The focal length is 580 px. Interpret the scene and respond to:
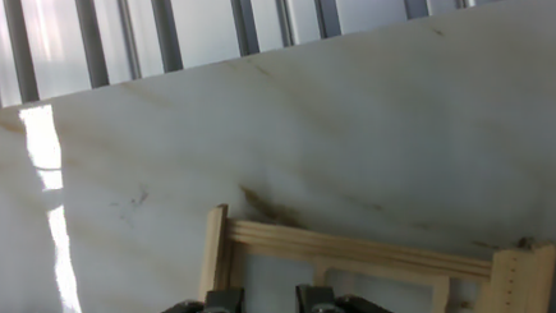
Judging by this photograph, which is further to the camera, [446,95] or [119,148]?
[119,148]

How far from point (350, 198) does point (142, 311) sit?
0.396 ft

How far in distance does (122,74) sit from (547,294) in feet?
0.715

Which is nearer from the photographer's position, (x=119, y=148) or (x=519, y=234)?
(x=519, y=234)

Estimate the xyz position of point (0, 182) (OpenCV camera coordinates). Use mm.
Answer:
(-146, 13, 307)

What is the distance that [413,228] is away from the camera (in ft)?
0.872

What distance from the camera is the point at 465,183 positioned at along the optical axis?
0.260m

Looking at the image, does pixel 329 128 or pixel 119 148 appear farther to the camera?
pixel 119 148

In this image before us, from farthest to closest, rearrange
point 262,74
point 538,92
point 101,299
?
point 101,299 > point 262,74 > point 538,92

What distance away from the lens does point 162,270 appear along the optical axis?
0.958 ft

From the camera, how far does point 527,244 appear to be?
10.10 inches

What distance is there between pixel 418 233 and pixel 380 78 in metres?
0.073

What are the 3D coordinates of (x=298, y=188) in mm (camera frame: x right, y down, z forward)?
(10, 15, 276)

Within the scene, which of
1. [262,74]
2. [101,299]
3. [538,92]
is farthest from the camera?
[101,299]

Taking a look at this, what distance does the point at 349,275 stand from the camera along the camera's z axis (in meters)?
0.270

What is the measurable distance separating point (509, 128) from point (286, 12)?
114mm

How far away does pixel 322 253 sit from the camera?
0.261m

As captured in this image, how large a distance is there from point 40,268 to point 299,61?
17.3 cm

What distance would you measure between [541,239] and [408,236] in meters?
0.057

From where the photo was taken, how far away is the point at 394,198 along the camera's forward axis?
0.875 ft

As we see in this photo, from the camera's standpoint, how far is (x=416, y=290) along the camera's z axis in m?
0.267

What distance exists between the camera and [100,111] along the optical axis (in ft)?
0.962

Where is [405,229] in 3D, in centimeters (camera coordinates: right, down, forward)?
(5.9, 3.3, 26.7)
